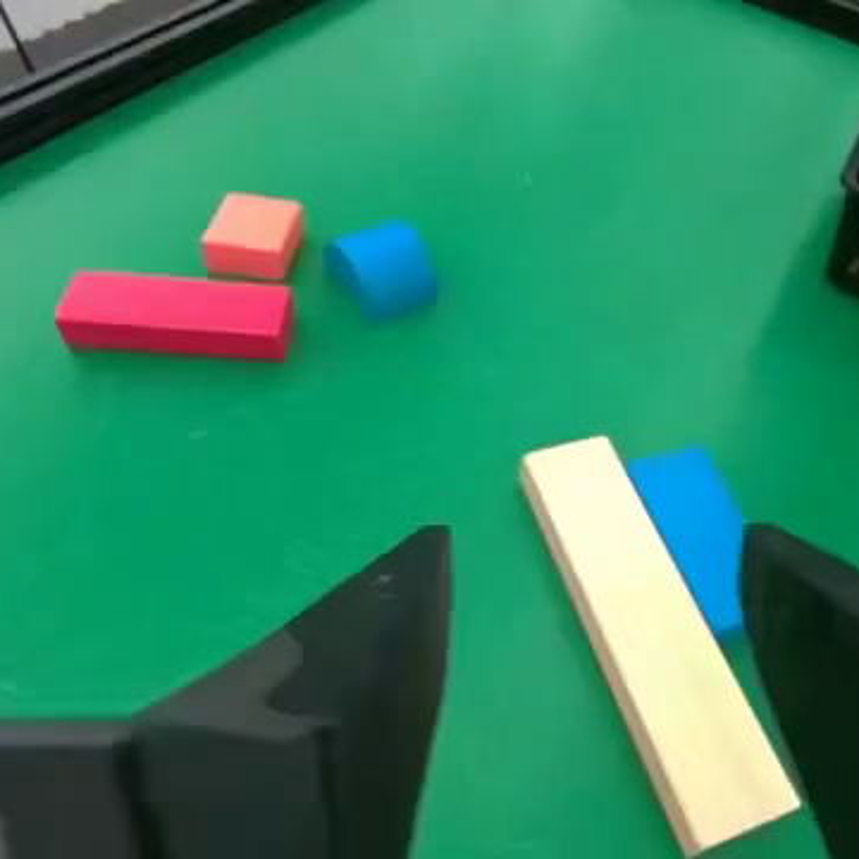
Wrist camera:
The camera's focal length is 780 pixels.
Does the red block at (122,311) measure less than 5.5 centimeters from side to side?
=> yes
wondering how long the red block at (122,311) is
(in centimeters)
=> 7.8 centimeters
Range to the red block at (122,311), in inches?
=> 10.3 inches
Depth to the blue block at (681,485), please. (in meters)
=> 0.245 meters
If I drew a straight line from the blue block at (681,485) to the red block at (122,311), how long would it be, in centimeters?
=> 19.6 centimeters
